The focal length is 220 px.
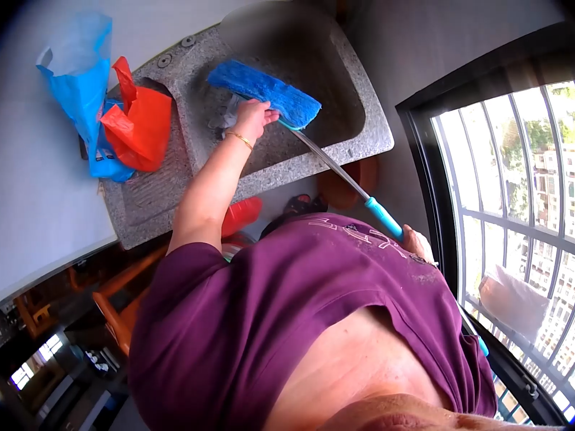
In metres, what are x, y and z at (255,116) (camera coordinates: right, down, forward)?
(-0.065, -0.203, 0.420)

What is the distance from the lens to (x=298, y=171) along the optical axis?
20.95 inches

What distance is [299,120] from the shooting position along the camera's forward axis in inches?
19.53

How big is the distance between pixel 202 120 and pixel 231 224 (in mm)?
417

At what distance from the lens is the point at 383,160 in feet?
2.862

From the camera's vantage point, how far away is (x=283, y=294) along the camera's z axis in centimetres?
16.9

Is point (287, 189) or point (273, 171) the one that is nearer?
point (273, 171)

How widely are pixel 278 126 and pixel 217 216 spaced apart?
47.8 centimetres

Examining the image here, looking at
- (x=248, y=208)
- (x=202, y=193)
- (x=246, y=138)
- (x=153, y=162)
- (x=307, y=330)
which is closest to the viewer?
(x=307, y=330)

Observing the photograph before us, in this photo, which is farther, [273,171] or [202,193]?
[273,171]

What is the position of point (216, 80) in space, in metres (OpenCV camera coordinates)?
(-0.200, -0.377, 0.515)

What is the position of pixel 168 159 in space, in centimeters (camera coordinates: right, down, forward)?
(-34.5, -16.3, 56.5)

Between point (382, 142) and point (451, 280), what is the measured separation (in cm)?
61.8

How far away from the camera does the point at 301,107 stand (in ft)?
1.632

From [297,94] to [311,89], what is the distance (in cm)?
17.7

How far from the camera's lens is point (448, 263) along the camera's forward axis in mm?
660

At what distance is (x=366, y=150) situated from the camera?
1.688 ft

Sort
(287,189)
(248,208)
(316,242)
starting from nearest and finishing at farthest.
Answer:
(316,242) < (248,208) < (287,189)

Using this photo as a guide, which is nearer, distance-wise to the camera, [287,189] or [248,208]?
[248,208]

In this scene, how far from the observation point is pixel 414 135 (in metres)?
0.593

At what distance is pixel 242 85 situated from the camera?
1.626ft

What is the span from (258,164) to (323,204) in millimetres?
610

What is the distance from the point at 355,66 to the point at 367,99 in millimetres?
101
